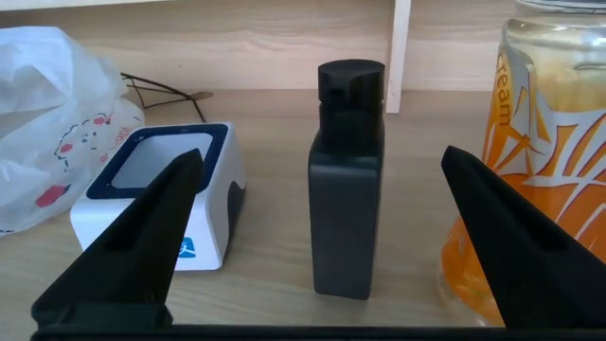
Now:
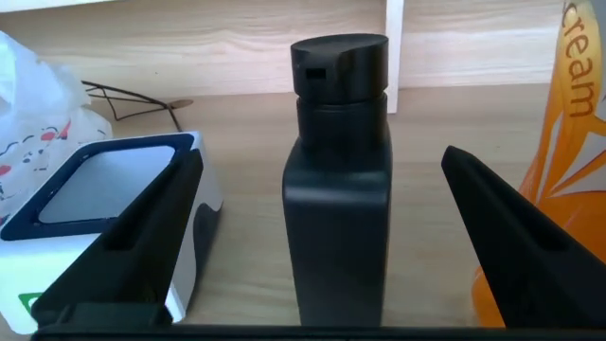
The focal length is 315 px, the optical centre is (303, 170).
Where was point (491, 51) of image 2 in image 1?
[488, 60]
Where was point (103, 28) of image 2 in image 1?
[135, 24]
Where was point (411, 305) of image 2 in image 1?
[397, 265]
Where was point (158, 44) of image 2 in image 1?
[184, 40]
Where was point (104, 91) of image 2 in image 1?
[133, 81]
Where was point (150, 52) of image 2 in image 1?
[176, 47]
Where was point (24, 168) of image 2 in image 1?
[83, 146]
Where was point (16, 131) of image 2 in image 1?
[77, 115]
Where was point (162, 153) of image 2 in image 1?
[202, 139]
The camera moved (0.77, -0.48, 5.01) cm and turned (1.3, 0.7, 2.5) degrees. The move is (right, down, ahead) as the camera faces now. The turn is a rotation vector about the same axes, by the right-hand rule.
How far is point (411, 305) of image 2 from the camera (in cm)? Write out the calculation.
In image 1: (397, 265)
Lens distortion: small
Without the rotation = (397, 265) rotated by (-1.3, -0.7, -2.5) degrees = (398, 268)
Shift in y = 268 - 305 = -37 px
Pixels from centre = 268 - 170 = 98 px
Depth = (focal length * move down - pixels from centre * move ahead) / shift = (315 * (-0.48) - 98 * 5.01) / (-37) = (-151.2 - 490.98) / (-37) = -642.18 / (-37) = 17.4 cm
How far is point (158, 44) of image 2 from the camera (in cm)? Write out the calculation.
In image 1: (184, 40)
Lens distortion: small
Without the rotation = (184, 40) rotated by (-1.3, -0.7, -2.5) degrees = (175, 53)
Shift in x = 175 - 158 = 17 px
Pixels from centre = 175 - 303 = -128 px
Depth = (focal length * move right - pixels from centre * move ahead) / shift = (315 * 0.77 - (-128) * 5.01) / 17 = (242.55 - (-641.28)) / 17 = 883.83 / 17 = 52.0 cm
